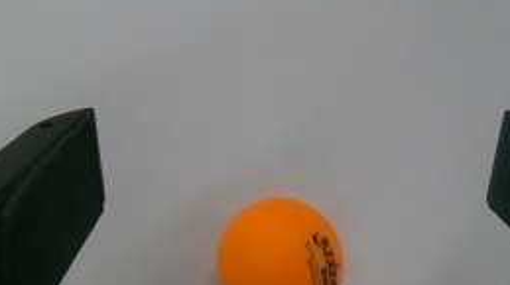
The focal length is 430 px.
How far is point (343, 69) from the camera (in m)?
0.22
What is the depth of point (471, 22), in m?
0.25
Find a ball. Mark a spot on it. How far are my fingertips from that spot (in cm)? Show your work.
Where the fingertips would meet: at (286, 150), depth ~ 11.4 cm
Ball: at (282, 264), depth ~ 12.1 cm
Forward = object depth - fingertip depth = 12.1 - 11.4 = 0.7 cm
Right of the fingertips ~ 0.0 cm
Down from the fingertips ~ 3.3 cm
Distance = sqrt(forward**2 + right**2 + down**2) = sqrt(0.7**2 + 0.0**2 + 3.3**2) = 3.4 cm
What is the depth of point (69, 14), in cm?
21.7
